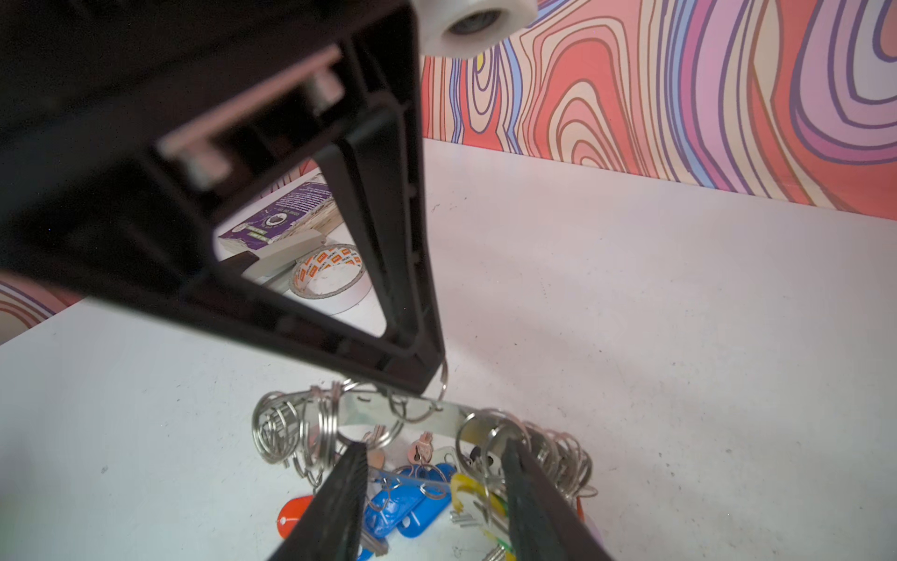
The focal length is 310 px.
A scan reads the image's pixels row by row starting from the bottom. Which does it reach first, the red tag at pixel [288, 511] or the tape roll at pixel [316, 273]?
the red tag
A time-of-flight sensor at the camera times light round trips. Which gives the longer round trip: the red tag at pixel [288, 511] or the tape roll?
the tape roll
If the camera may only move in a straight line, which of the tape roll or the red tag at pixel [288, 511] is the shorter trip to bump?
the red tag
